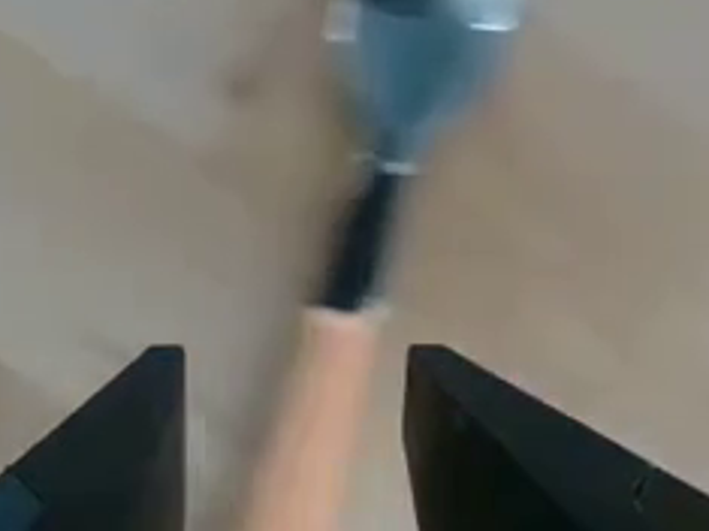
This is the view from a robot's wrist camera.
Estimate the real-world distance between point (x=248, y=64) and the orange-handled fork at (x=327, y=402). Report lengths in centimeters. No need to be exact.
Straight line: 5 centimeters.
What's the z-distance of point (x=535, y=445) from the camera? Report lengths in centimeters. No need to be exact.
It's about 8 centimeters away.
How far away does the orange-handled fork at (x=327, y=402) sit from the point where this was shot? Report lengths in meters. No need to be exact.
Approximately 0.16 meters.
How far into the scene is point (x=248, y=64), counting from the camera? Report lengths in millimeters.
144 millimeters or so.
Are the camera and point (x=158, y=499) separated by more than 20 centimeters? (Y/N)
N
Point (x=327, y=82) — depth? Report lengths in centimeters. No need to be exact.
Approximately 14 centimeters.
